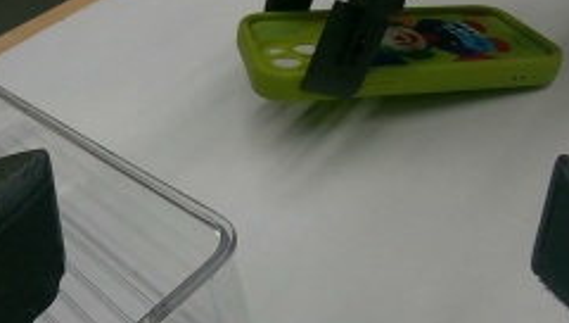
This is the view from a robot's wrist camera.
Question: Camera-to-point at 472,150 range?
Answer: 0.237m

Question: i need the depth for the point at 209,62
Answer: 0.343m

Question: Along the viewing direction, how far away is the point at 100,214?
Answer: 0.241m

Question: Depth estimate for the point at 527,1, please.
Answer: 0.339m

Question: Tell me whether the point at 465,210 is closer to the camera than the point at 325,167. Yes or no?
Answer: yes

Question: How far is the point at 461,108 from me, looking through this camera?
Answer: 0.263m

